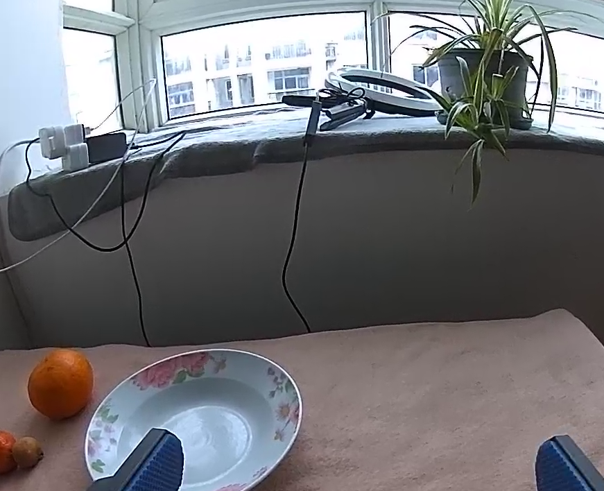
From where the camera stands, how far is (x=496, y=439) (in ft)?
0.896

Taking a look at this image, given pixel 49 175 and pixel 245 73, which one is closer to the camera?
pixel 49 175

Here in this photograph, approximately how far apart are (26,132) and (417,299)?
0.739m

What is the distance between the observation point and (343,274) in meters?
0.563

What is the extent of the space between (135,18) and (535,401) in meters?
1.368

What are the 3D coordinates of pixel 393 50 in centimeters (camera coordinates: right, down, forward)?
(25.5, -60.0, 118.1)

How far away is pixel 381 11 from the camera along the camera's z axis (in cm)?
111.9

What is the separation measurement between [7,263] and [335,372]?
1.914 ft

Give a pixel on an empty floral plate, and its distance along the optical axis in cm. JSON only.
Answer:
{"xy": [197, 425], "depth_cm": 32.6}

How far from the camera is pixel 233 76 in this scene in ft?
4.136

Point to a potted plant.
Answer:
[485, 68]

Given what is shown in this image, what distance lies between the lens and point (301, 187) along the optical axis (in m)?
0.491

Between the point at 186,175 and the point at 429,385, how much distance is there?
0.384m

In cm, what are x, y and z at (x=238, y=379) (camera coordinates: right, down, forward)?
(-5.7, 11.4, 35.6)

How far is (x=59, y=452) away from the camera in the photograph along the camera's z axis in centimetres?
30.7

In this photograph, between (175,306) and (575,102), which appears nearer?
(175,306)

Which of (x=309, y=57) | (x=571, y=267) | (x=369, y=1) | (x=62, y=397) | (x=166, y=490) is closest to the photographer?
(x=166, y=490)

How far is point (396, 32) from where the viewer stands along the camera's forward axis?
3.812 ft

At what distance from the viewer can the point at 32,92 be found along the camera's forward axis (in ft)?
2.176
